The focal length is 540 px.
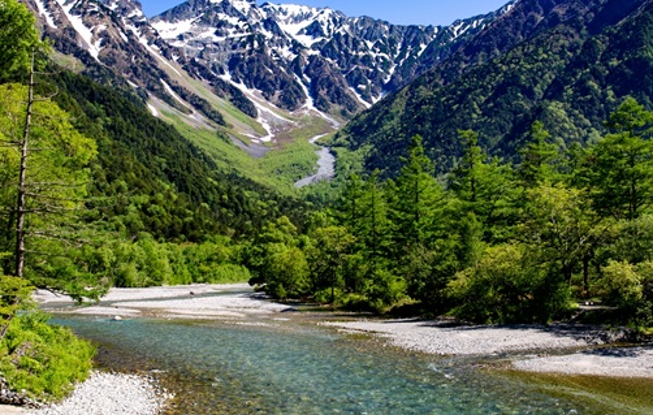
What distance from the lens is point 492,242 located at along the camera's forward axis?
5246cm

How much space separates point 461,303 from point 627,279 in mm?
16366

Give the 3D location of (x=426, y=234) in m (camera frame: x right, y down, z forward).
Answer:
(10.42, 2.81, 56.38)

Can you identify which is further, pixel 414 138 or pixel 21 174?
pixel 414 138

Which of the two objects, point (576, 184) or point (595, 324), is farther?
point (576, 184)

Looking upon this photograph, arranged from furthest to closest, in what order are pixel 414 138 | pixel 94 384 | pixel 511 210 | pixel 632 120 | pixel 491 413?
1. pixel 414 138
2. pixel 511 210
3. pixel 632 120
4. pixel 94 384
5. pixel 491 413

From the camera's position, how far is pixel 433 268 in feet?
158

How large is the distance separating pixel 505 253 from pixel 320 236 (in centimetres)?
3013

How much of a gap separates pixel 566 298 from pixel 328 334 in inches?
680

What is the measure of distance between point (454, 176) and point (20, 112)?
154 feet

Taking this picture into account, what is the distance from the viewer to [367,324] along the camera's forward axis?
44800 mm

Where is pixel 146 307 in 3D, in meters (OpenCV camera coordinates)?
(-20.20, 11.22, 61.97)

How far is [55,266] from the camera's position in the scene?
75.2 ft

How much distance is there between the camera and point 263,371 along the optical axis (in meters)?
25.7

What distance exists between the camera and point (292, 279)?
7489 centimetres

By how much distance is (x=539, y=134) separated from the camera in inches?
2283

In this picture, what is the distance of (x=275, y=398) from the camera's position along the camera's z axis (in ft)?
67.8

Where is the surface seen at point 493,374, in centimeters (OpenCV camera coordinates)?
(746, 738, 2422)

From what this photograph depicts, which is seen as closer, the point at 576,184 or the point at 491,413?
the point at 491,413

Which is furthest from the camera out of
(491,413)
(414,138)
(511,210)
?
(414,138)

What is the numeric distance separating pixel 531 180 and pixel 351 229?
2265 centimetres

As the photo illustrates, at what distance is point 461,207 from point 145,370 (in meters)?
36.5

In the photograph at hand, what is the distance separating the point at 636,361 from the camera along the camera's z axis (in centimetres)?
2563
